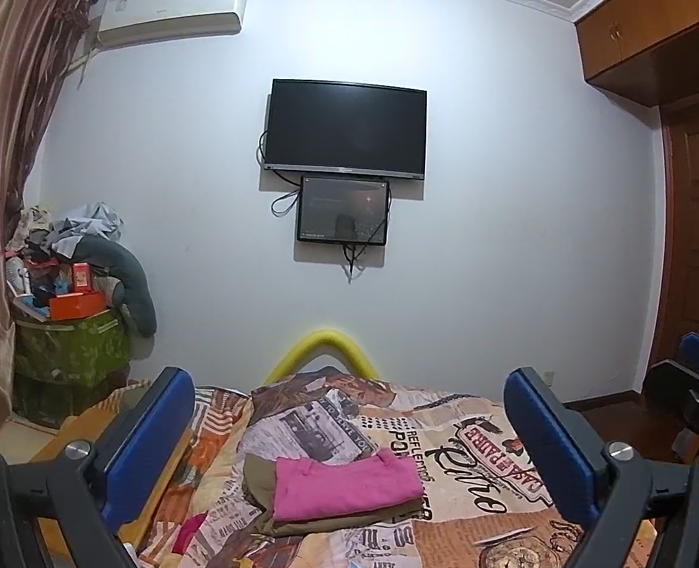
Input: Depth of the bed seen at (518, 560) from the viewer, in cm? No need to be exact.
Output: 41 cm
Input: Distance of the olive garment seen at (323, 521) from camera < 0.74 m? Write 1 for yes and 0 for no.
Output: 1
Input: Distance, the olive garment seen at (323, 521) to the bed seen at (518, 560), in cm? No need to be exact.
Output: 32 cm
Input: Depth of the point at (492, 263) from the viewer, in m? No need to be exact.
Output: 1.78 m
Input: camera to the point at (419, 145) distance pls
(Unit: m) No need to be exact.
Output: 1.61 m
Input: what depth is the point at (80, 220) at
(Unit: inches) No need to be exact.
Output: 56 in
